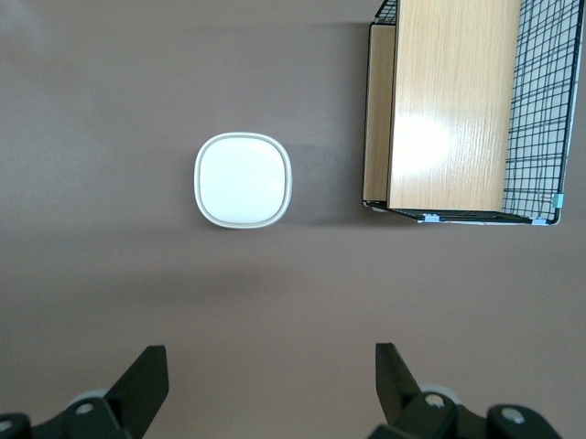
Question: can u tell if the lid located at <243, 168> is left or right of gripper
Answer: left

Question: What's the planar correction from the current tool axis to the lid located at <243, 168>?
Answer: 2.5 inches to the left; 3.2 inches up

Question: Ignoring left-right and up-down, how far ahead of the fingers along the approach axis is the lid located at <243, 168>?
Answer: 13.1 inches

